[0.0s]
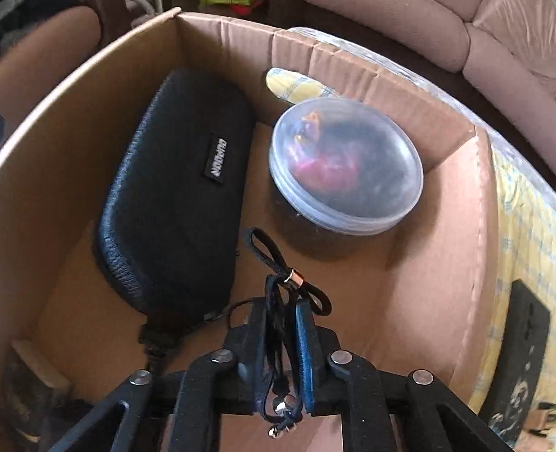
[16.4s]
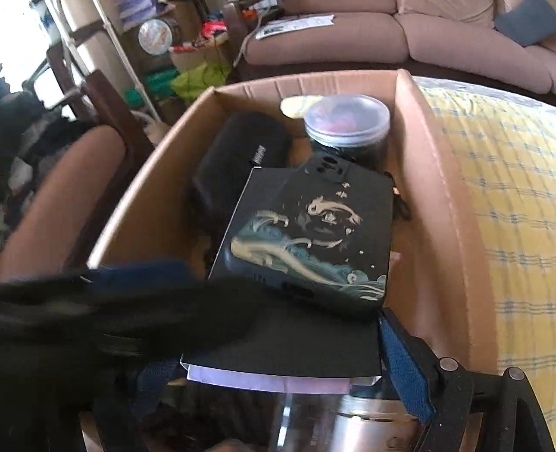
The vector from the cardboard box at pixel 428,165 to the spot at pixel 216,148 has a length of 0.178 metres.
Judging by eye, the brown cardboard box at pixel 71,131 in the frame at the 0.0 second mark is 0.113 metres from the camera.
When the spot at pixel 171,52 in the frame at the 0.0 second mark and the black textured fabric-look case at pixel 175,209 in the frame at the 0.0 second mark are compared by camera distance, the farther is the spot at pixel 171,52 in the frame at the 0.0 second mark.
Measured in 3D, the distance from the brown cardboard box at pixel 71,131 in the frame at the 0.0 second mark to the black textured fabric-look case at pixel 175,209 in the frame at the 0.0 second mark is 0.085 metres.
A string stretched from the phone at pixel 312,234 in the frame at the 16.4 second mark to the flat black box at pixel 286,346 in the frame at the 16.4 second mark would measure 0.055 metres.
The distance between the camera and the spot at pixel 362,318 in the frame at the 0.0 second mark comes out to 0.144 metres.
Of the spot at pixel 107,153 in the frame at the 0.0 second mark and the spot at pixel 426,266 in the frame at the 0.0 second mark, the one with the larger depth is the spot at pixel 107,153 in the frame at the 0.0 second mark.
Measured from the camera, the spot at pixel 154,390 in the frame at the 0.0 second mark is 0.060 metres away.
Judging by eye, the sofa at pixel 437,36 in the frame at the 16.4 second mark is 0.614 metres from the camera.
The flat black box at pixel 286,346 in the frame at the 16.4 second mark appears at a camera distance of 0.096 metres.
